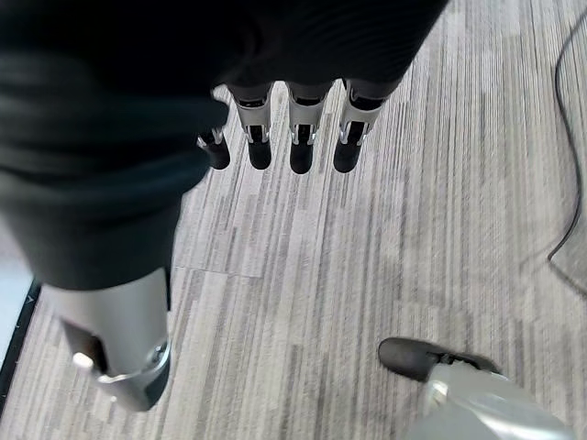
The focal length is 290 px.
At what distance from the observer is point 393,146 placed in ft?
2.10

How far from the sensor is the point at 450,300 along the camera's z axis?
525 millimetres

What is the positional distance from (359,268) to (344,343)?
15.2 cm

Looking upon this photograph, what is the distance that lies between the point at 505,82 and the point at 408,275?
0.45m

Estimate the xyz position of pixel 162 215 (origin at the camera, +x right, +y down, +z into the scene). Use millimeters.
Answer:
(-25, -4, 61)

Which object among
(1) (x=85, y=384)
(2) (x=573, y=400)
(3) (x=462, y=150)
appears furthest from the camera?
(1) (x=85, y=384)

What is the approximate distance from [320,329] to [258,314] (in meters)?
0.15

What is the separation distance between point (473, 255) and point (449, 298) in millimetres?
90

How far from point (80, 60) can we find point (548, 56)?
865mm

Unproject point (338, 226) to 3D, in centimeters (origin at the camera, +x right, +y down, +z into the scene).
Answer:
(13.1, -1.6, 63.8)

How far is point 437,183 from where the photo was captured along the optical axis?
0.58 meters

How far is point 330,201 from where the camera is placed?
0.66m

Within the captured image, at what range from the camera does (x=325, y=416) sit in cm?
56.2

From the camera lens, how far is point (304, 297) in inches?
24.84

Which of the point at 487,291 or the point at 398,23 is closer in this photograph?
the point at 398,23

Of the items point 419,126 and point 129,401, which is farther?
point 419,126

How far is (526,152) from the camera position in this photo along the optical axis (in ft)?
1.80

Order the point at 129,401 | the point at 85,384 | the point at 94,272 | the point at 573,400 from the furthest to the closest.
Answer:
1. the point at 85,384
2. the point at 573,400
3. the point at 129,401
4. the point at 94,272

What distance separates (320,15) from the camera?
0.207 feet

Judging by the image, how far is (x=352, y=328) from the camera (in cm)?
57.6

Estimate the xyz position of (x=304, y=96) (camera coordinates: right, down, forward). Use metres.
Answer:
(0.011, -0.059, 0.125)

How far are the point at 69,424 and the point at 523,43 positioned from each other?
1.54 metres

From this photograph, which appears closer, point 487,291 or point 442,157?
point 487,291
